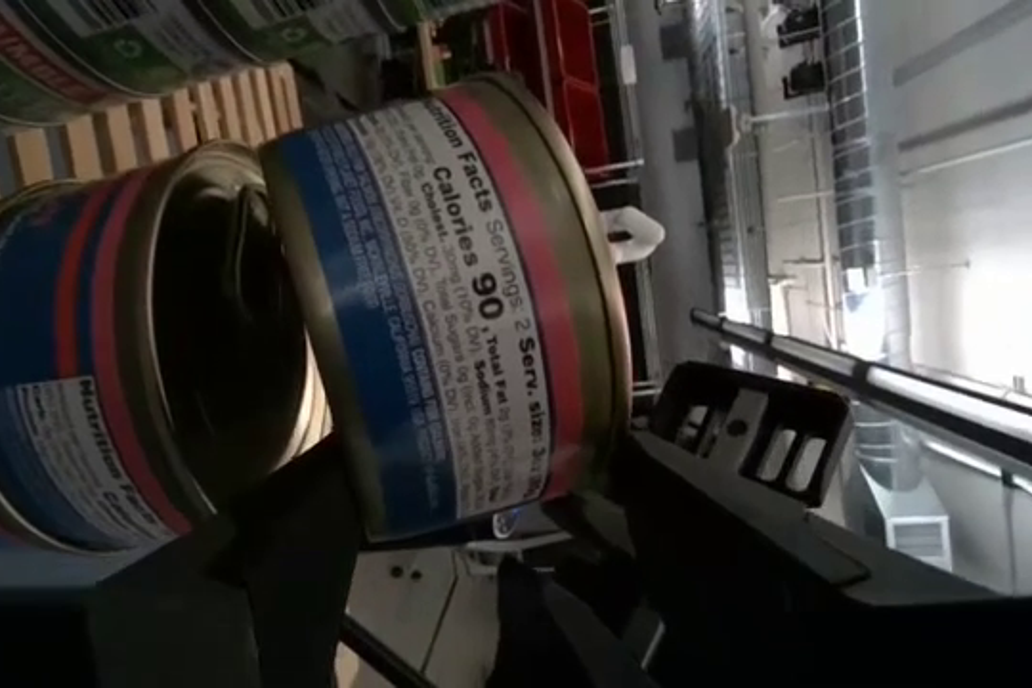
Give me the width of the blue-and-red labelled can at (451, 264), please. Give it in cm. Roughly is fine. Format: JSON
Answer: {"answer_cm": 5}
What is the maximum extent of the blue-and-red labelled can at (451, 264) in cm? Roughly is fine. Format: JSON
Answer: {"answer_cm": 7}
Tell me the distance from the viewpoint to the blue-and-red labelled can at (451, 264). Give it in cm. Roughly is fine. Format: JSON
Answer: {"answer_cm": 9}
